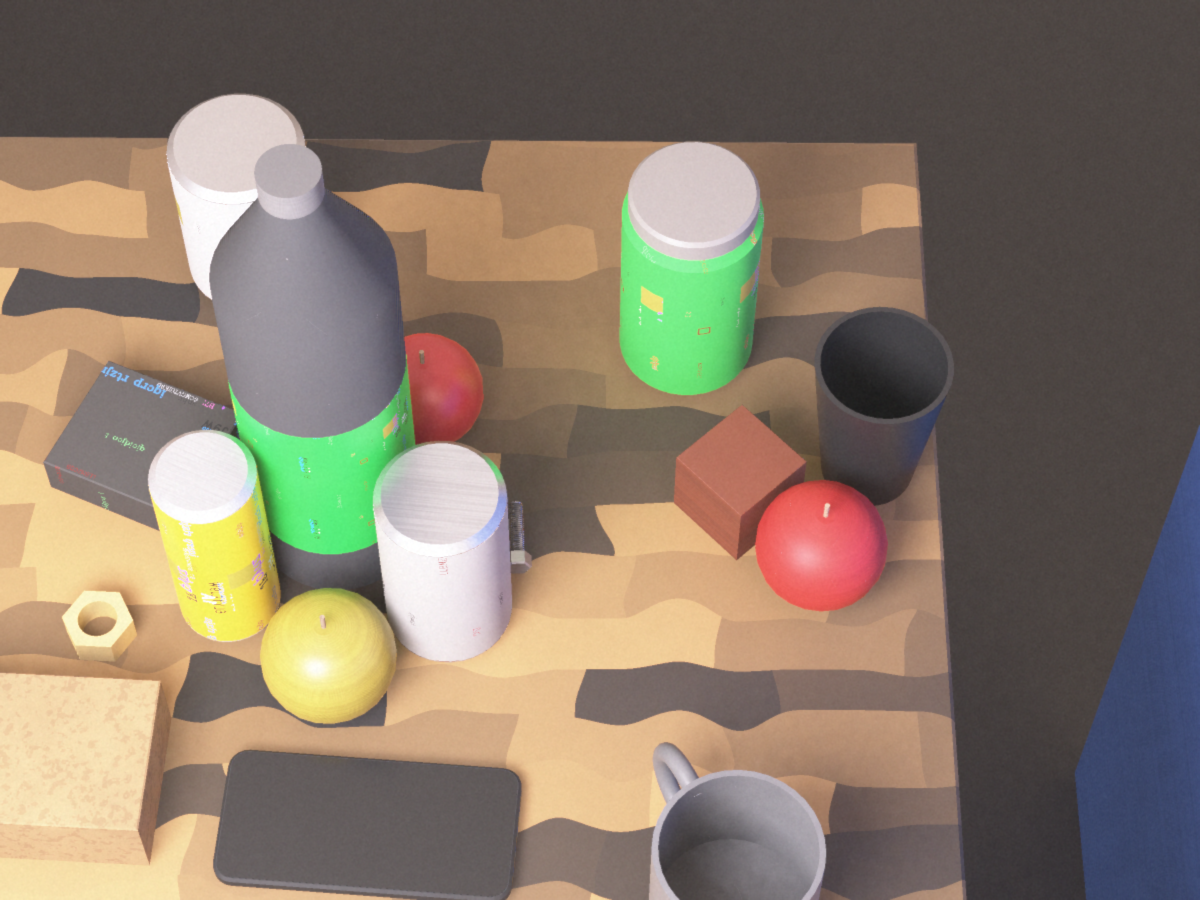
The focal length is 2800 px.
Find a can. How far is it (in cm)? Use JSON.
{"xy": [444, 550], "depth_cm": 136.1}
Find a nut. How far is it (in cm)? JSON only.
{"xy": [95, 609], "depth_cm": 146.9}
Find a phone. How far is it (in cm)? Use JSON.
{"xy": [368, 827], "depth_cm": 140.7}
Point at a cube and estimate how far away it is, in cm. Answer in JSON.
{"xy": [735, 479], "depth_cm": 146.6}
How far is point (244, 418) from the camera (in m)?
1.369
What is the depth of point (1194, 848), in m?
1.936
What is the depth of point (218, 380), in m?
1.553
